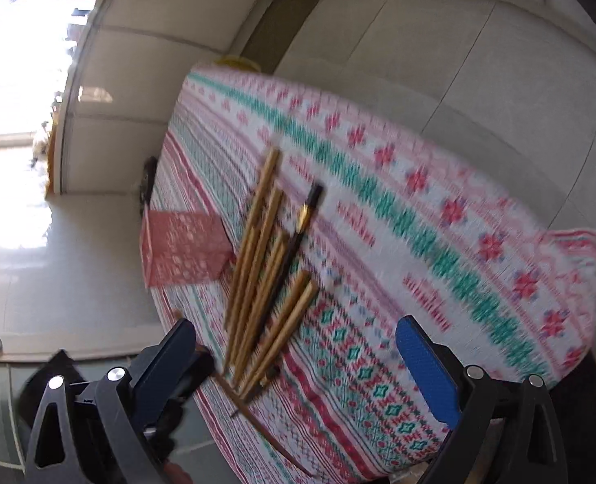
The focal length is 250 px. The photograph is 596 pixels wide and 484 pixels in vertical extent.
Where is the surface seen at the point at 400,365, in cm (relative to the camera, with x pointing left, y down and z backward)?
(-6.6, 7.9, -13.8)

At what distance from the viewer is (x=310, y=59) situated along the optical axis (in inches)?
24.35

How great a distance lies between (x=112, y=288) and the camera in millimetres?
699

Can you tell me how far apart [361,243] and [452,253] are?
2.47 inches

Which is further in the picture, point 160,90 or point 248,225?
point 160,90

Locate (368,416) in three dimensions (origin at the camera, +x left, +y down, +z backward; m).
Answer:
(-0.055, 0.133, -0.153)

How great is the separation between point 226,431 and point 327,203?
1.369 feet

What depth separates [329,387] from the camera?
182 millimetres

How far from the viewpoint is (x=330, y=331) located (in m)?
0.183

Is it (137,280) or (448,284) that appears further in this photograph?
(137,280)

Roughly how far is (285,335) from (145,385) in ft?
0.546

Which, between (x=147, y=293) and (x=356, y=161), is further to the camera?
(x=147, y=293)

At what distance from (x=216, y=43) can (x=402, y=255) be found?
4.043ft

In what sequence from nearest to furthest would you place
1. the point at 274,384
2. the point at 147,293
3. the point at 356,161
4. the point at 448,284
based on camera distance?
the point at 448,284 < the point at 356,161 < the point at 274,384 < the point at 147,293

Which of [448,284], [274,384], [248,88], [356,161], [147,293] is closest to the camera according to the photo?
[448,284]

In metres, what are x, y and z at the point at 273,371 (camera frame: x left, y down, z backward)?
(0.025, 0.134, -0.237)

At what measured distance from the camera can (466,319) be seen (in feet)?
0.364

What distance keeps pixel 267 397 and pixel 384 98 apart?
23.46 inches

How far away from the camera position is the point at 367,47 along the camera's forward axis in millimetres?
482

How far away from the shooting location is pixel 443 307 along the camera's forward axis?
0.400 ft

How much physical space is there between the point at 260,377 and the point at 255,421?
0.080m

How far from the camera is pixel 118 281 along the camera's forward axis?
73.5 centimetres

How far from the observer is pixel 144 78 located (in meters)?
0.768
